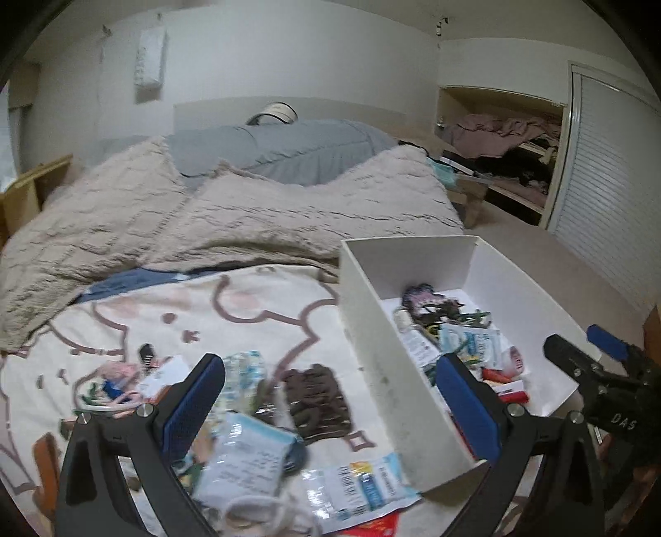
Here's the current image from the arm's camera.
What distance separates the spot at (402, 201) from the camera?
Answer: About 49.3 centimetres from the camera.
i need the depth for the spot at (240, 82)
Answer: Estimated at 78.1 centimetres.
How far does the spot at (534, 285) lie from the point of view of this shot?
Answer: About 28.5 centimetres.
